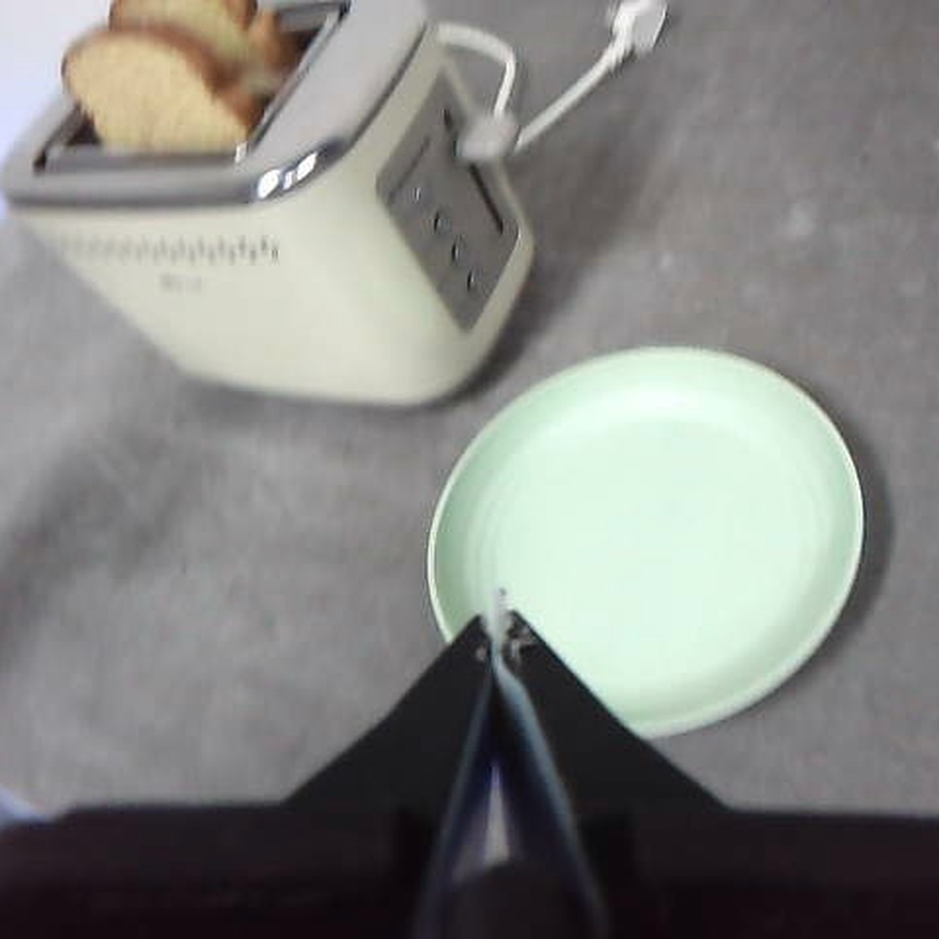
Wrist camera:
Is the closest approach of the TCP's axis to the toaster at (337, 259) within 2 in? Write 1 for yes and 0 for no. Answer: 0
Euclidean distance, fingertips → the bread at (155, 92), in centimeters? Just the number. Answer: 38.0
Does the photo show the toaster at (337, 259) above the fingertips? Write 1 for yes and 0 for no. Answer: 1
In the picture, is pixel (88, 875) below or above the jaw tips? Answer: below
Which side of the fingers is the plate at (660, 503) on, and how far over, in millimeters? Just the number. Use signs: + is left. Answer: -78
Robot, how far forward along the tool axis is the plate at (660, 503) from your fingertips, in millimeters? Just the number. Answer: 269
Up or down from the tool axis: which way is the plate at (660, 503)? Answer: down
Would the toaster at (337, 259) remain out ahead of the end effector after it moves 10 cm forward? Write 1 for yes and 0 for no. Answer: 1
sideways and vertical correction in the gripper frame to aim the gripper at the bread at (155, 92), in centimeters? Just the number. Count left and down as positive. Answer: [15.9, -8.6]
